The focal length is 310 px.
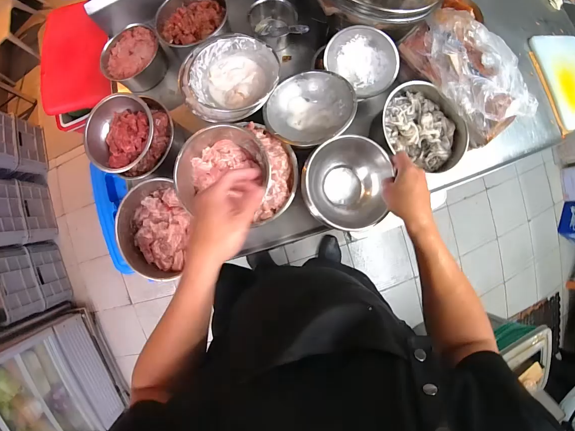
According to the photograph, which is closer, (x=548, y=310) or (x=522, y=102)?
(x=522, y=102)

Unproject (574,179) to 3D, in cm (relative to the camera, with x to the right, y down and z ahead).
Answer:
(205.4, -20.4, 146.9)

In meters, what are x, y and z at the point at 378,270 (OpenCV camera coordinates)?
(0.502, 0.308, 1.644)

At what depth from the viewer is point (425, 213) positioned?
462 mm

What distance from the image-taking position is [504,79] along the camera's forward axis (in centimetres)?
45.2

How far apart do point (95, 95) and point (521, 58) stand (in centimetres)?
139.6

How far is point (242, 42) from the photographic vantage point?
538 millimetres

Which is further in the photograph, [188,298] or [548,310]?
[548,310]

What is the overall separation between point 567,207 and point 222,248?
2474 mm

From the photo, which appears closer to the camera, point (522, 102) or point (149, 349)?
point (149, 349)

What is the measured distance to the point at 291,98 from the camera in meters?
0.59

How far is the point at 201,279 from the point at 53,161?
192.9cm

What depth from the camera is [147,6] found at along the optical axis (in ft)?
2.05

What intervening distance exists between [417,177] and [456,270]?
16.8 cm

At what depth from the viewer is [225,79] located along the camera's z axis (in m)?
0.57

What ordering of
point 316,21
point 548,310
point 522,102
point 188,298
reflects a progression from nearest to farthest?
1. point 188,298
2. point 522,102
3. point 316,21
4. point 548,310

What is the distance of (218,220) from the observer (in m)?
0.36

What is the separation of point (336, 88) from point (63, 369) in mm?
1712

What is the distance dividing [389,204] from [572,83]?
980 mm

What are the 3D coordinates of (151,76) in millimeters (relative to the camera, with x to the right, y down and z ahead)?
(-341, -339, 655)

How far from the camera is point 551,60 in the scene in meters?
0.67

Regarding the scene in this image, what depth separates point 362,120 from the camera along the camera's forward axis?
69.5 centimetres

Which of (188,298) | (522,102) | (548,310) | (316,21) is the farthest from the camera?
(548,310)
